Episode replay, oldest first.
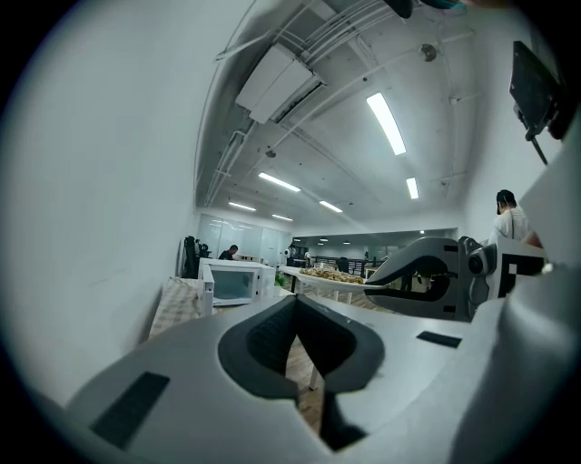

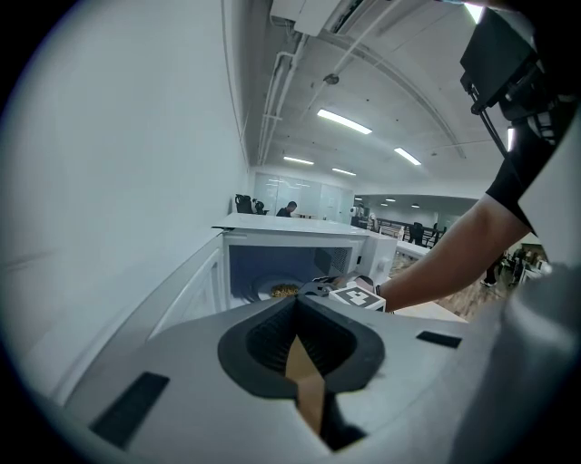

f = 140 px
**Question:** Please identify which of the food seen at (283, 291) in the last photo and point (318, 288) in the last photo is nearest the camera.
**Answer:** point (318, 288) in the last photo

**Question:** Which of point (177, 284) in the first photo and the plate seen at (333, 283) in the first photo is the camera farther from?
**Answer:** point (177, 284) in the first photo

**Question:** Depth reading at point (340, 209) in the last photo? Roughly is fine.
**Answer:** 5.5 m

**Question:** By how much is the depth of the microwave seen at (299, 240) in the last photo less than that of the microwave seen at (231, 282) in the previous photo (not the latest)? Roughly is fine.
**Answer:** 0.6 m

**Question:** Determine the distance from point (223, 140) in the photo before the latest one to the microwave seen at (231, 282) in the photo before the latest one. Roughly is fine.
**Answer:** 3.3 m

